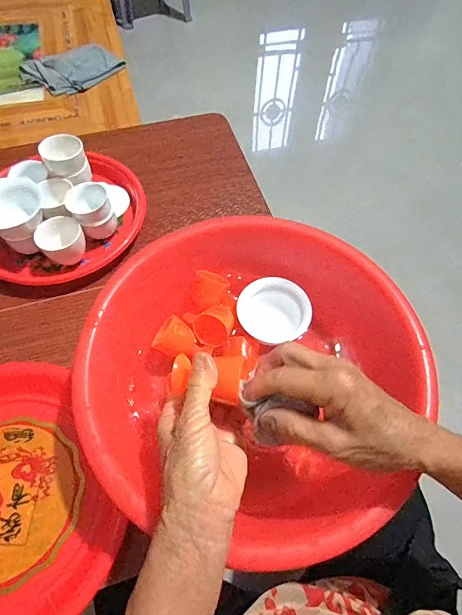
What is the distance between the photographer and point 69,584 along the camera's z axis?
1.071 feet

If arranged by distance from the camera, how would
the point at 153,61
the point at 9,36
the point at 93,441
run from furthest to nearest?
the point at 153,61, the point at 9,36, the point at 93,441

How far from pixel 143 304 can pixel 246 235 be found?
0.14 meters

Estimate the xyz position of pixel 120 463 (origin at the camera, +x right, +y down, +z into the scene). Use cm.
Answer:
(-9.0, 12.7, 29.7)

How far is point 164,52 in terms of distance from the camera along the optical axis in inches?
76.94

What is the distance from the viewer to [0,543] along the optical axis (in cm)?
34.6

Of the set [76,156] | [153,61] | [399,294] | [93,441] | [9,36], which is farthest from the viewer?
[153,61]

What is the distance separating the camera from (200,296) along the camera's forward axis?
1.353ft

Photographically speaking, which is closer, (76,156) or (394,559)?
(394,559)

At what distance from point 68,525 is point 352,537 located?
0.27m

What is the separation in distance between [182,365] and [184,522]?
116 mm

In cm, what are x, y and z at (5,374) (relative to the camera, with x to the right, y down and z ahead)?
(-24.5, 7.3, 39.9)

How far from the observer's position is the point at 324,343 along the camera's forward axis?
0.43 m

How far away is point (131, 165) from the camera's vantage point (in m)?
0.58

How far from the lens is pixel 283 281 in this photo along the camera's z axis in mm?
429

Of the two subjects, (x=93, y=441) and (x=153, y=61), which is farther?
(x=153, y=61)

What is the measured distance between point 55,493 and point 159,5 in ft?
7.67

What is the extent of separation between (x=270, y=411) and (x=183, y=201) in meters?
0.39

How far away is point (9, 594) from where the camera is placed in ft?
1.07

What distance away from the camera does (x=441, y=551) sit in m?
0.48

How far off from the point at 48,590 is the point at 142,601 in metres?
0.17

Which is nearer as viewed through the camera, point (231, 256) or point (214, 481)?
point (214, 481)

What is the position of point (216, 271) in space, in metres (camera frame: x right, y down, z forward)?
(-0.017, -0.044, 0.437)
